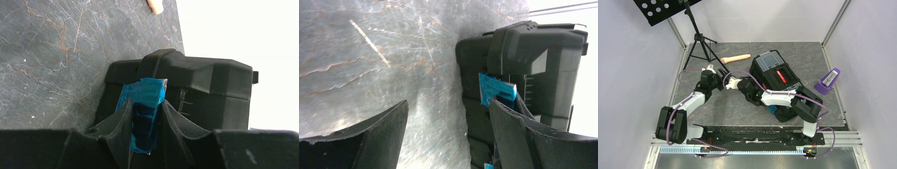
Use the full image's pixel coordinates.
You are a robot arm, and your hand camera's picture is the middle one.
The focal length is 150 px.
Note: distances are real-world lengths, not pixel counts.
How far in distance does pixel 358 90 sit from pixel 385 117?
0.110m

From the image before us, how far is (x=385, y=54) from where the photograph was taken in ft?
0.667

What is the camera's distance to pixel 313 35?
0.475 feet

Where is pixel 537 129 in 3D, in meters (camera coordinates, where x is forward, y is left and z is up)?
(0.080, -0.046, -0.023)

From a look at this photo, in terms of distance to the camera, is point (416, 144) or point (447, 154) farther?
point (447, 154)

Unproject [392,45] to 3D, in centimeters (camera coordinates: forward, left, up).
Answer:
(21.0, 8.1, 5.4)

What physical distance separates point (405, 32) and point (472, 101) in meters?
0.207

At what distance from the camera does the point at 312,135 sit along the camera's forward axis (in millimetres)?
154

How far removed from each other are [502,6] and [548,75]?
34.9 cm

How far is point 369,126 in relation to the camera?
8.4 centimetres

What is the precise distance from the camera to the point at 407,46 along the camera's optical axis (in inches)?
9.02

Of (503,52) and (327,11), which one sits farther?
(503,52)

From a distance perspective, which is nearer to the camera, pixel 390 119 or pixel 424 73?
pixel 390 119

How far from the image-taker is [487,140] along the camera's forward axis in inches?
14.32

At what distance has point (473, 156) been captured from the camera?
16.87 inches

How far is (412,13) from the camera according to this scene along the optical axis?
0.228m

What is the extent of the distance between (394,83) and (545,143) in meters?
0.200
